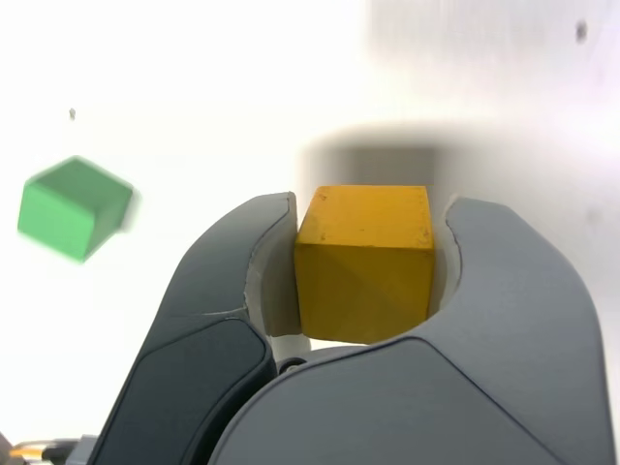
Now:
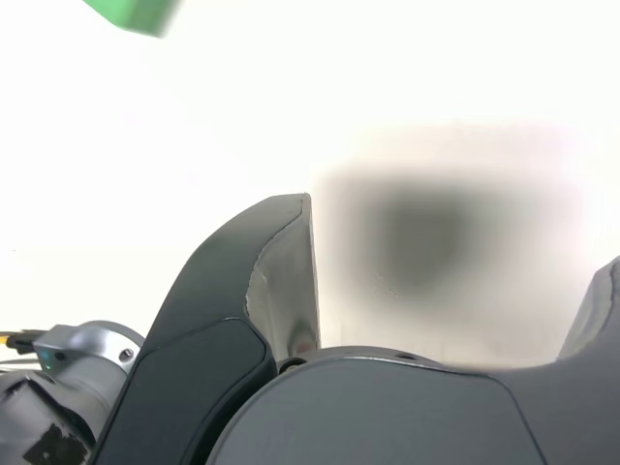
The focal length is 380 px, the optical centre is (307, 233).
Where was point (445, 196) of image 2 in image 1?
hidden
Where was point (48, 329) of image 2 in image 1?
[78, 439]
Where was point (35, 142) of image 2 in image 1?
[26, 313]
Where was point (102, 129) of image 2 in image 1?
[85, 302]
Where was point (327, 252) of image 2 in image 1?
hidden
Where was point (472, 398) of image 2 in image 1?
on the gripper
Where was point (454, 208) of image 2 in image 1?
hidden
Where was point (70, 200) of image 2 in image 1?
[70, 352]
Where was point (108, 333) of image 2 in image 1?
hidden
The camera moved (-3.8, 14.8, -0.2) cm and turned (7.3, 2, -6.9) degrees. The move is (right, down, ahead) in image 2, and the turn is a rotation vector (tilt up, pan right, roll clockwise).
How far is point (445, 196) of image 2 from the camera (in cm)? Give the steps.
Same point in image 1: hidden, so can't triangulate
Depth by eye ~ 26.6 cm
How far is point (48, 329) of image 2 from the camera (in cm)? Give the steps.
Same point in image 1: (78, 439)
Lens distortion: small
With the camera's turn undone = (78, 439) rotated by (-7.3, -2, 6.9) degrees = (11, 479)
Disparity in y = 479 - 329 = 150 px
Pixels from centre = 479 - 233 = 246 px
Depth = (focal length * move down - pixels from centre * move ahead) / disparity = (380 * 14.8 - 246 * (-0.2)) / 150 = (5624 - (-49.2)) / 150 = 5673.2 / 150 = 37.8 cm
